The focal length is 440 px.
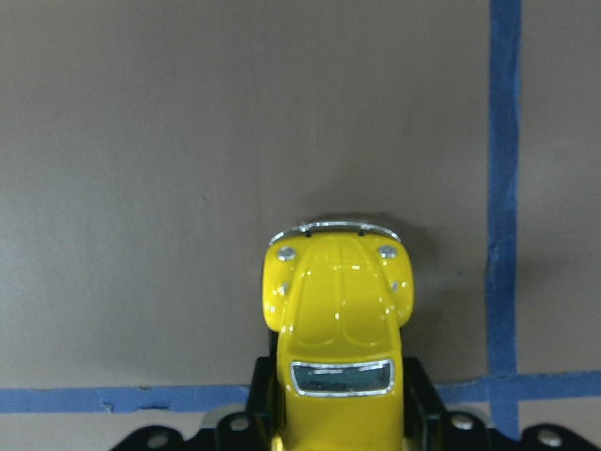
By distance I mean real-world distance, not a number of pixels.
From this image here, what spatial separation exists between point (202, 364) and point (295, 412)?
0.175ft

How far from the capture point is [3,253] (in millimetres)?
156

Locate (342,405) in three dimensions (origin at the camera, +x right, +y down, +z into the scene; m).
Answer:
(0.011, 0.048, 0.118)

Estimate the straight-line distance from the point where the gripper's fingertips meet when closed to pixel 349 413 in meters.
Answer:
0.04

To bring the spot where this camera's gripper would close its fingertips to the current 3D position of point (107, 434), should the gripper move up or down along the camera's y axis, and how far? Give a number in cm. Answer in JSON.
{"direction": "down", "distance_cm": 2.1}

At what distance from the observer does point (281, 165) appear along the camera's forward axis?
0.15 metres

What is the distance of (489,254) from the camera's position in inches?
5.96

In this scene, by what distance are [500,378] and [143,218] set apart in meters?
0.14

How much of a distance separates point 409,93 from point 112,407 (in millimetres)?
156

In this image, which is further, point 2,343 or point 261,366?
point 2,343

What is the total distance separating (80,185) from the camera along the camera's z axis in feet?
0.50

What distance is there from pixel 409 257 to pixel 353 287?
3.3cm

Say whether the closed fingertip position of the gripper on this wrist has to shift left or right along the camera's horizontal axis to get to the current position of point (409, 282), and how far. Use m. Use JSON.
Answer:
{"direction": "right", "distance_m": 0.021}

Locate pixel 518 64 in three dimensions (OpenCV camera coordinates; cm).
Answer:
(7.1, -5.3, 14.2)

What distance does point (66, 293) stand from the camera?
0.16 metres

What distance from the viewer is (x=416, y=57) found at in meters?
0.14

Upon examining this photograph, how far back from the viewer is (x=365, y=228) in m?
0.15

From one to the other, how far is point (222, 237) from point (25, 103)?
3.17 inches

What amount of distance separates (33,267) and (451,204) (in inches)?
5.89

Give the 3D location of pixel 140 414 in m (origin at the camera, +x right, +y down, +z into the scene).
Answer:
(-0.061, 0.071, 0.163)

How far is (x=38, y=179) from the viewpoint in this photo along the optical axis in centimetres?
15.2

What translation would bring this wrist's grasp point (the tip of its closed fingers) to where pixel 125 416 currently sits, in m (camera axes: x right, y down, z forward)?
(-0.079, 0.014, 0.003)

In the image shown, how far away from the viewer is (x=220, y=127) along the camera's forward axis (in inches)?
5.81
